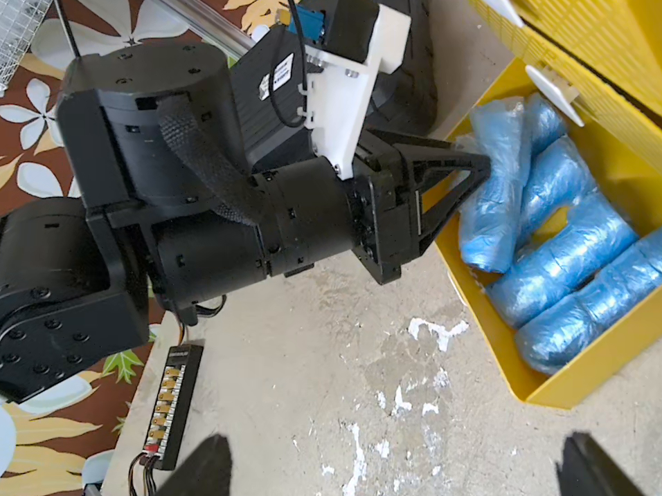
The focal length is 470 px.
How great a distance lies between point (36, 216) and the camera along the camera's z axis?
0.259 m

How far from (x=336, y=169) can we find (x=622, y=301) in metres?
0.174

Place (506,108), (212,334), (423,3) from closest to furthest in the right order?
(506,108), (423,3), (212,334)

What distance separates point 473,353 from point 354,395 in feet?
0.420

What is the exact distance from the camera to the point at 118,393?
2.724ft

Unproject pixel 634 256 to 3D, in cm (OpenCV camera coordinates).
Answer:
(17.2, 0.5, 24.5)

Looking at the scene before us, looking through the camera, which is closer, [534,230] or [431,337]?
[534,230]

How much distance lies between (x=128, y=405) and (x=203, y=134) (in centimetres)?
73.8

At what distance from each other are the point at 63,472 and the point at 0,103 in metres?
0.510

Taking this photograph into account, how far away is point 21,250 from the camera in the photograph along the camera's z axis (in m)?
0.240

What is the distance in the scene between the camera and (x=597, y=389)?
27.8cm

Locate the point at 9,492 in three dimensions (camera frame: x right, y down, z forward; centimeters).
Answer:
(-43.7, 31.0, 75.2)

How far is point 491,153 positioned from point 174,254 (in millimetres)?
210

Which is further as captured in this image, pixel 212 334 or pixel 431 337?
pixel 212 334

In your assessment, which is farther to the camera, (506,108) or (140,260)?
(506,108)

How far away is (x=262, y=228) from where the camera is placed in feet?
0.824

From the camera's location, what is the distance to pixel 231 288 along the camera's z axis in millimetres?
260

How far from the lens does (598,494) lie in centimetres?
7.7

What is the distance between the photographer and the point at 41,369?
242 mm

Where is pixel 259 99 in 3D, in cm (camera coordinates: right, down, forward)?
(-9.0, -18.4, 61.3)

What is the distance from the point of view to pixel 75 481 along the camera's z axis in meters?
0.801

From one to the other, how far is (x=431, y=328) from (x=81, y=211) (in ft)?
0.856

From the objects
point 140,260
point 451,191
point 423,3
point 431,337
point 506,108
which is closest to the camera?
point 140,260
